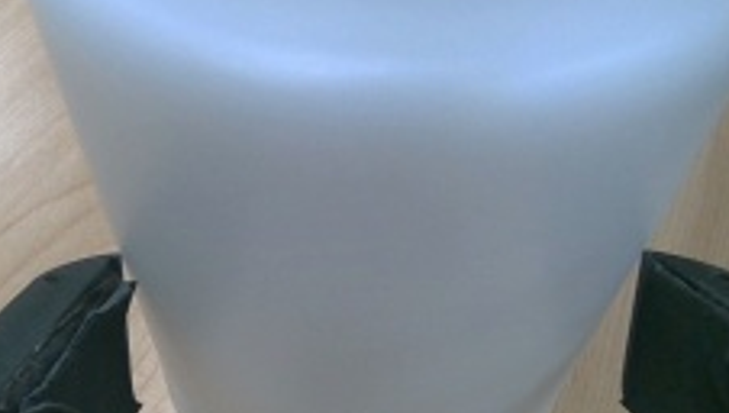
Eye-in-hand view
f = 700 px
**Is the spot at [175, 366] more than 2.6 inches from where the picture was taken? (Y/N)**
Y

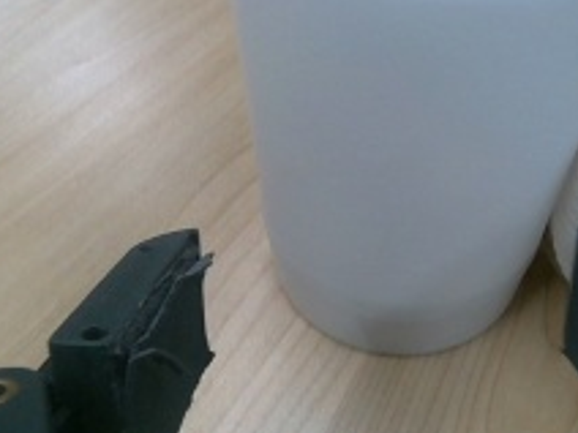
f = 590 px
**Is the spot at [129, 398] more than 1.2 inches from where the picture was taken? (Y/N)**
Y

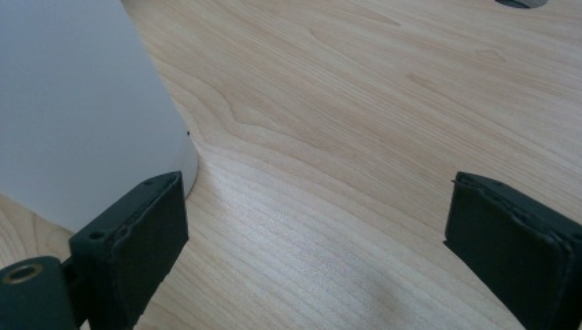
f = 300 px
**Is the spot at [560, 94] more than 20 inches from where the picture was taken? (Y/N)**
N

